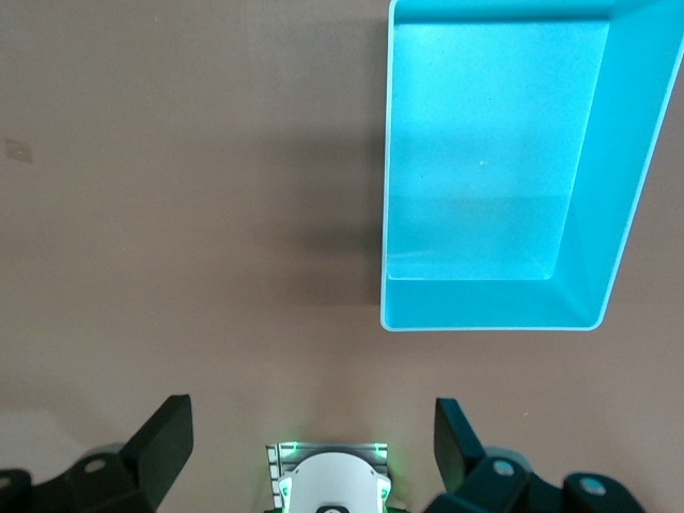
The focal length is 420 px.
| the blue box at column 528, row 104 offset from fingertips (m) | right 0.215, up 0.194, forward 0.308 |
